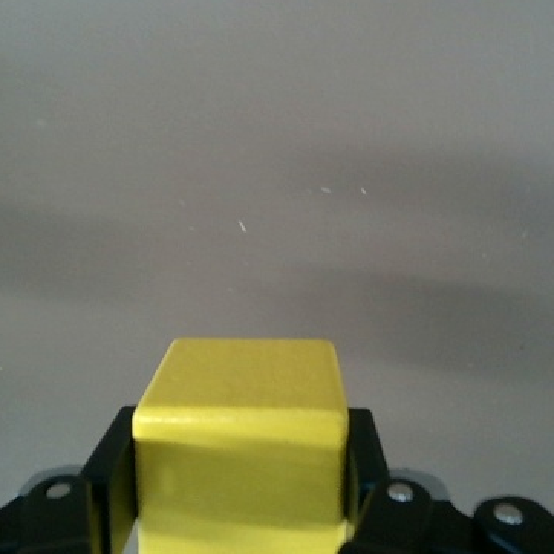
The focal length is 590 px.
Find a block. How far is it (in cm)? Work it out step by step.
Position in the image: (242, 421)
Edge pixels: (136, 464), (343, 464)
Span in the image = 343 − 136 = 207 px
Physical span ≈ 4.8 cm
Distance = focal length × physical span / span in the image = 590 × 4.8 / 207 = 13.7 cm
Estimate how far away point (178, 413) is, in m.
0.14
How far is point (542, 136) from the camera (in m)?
0.33
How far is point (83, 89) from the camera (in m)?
0.33
